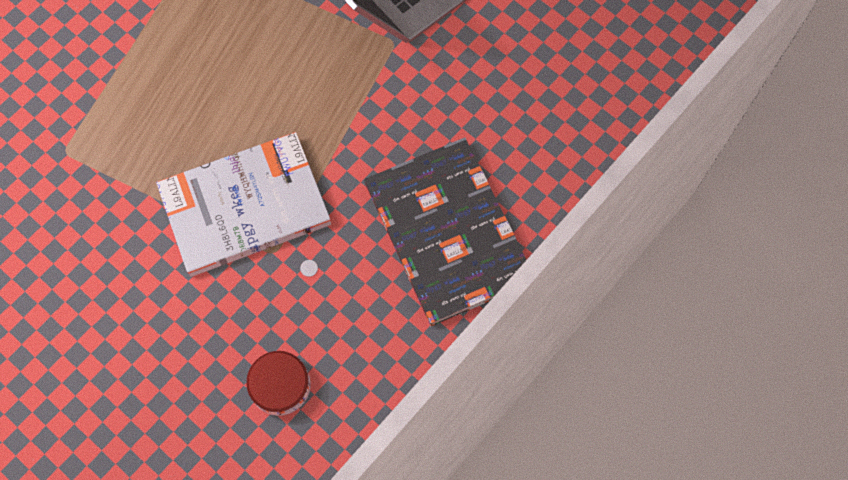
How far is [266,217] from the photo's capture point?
1.577m

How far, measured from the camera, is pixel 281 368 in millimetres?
1496

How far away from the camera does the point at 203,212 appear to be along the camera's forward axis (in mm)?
1580

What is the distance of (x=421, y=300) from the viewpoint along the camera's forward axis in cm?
154.1

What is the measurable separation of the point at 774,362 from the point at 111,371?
1.419 metres

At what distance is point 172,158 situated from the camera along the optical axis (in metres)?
1.633

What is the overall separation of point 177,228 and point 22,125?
0.307 metres

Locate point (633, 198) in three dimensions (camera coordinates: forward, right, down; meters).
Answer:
(1.440, 0.276, -0.055)

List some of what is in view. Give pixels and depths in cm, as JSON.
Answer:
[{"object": "can", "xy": [278, 383], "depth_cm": 148.9}]

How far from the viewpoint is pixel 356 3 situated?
4.903 feet

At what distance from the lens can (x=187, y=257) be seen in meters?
1.558

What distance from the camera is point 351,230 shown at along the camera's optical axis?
62.86 inches

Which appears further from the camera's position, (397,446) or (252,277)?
(252,277)

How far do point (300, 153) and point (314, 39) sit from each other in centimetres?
20.4

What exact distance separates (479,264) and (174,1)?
0.644 m

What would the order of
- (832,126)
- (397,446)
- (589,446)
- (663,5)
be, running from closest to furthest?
(397,446), (663,5), (589,446), (832,126)

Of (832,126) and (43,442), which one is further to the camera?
(832,126)

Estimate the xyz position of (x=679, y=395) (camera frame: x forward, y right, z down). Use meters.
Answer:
(2.295, 0.536, 0.326)
